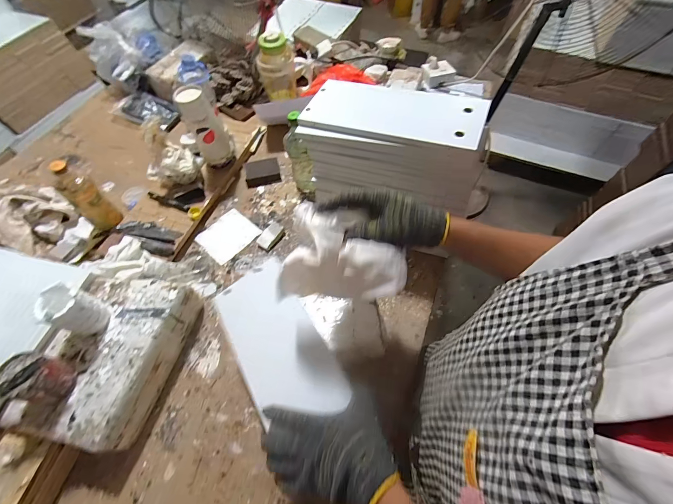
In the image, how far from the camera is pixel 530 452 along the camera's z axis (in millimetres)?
195

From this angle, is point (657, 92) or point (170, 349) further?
point (657, 92)

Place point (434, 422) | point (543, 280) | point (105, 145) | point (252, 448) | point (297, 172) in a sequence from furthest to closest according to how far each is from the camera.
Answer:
point (105, 145) → point (297, 172) → point (252, 448) → point (434, 422) → point (543, 280)

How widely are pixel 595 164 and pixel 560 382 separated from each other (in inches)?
87.48

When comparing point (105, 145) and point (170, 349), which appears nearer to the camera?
point (170, 349)

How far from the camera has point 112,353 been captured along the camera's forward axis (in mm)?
538

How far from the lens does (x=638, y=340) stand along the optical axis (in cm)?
18.1

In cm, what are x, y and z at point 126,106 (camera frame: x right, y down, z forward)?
(-68.7, -47.8, 102.5)

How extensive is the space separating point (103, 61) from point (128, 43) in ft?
0.334

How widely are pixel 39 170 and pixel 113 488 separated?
887mm

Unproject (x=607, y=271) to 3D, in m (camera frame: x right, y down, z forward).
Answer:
(0.190, 0.013, 0.219)

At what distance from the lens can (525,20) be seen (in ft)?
3.356

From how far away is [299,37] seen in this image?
1.178 m

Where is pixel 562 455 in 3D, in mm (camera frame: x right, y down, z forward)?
(128, 115, 177)

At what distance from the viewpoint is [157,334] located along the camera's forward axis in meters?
0.558

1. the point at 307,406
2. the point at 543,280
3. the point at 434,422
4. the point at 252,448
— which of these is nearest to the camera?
the point at 543,280

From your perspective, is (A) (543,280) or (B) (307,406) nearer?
(A) (543,280)

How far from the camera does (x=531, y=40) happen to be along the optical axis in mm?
1112

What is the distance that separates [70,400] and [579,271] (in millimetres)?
701

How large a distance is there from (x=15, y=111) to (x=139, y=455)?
1.959m

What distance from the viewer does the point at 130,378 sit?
0.519 meters

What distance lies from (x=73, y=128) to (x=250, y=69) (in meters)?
0.584

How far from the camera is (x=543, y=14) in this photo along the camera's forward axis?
1019mm
